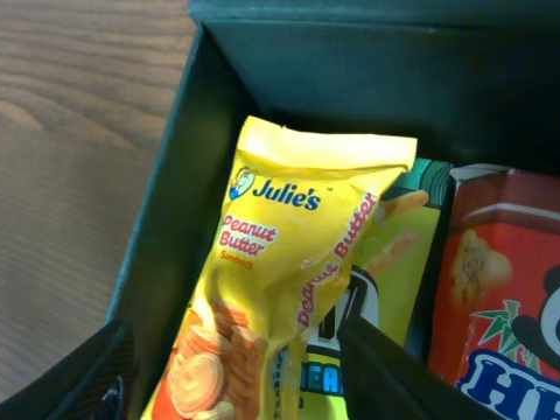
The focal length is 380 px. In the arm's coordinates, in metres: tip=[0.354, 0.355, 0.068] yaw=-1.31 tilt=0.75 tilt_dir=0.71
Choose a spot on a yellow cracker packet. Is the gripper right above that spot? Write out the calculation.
Yellow cracker packet: at (312, 179)
Where the gripper would land: (253, 341)
Error right in the image ~ 0.019 m
Error up in the image ~ 0.048 m
Image right, in the arm's axes = (cos(yaw), sin(yaw)) = (cos(-1.31), sin(-1.31)) = (0.258, -0.966)
Image up, in the arm's axes = (-sin(yaw), cos(yaw)) = (0.966, 0.258)
Move = error right * image right + error up * image up = 0.019 * (0.258, -0.966) + 0.048 * (0.966, 0.258) = (0.051, -0.006) m
Target = tip + move = (0.354, 0.355) + (0.051, -0.006) = (0.405, 0.349) m
Length of the move = sqrt(0.051**2 + (-0.006)**2) = 0.051 m
Lined up (within 0.02 m)? 0.051 >= 0.02, so no
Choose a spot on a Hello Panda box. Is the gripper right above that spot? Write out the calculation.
Hello Panda box: at (519, 349)
Where the gripper would land: (253, 341)
Error right in the image ~ 0.068 m
Error up in the image ~ 0.000 m
Image right, in the arm's axes = (cos(yaw), sin(yaw)) = (cos(-1.31), sin(-1.31)) = (0.258, -0.966)
Image up, in the arm's axes = (-sin(yaw), cos(yaw)) = (0.966, 0.258)
Move = error right * image right + error up * image up = 0.068 * (0.258, -0.966) + 0.000 * (0.966, 0.258) = (0.018, -0.066) m
Target = tip + move = (0.354, 0.355) + (0.018, -0.066) = (0.372, 0.289) m
Length of the move = sqrt(0.018**2 + (-0.066)**2) = 0.068 m
Lined up (within 0.02 m)? 0.068 >= 0.02, so no
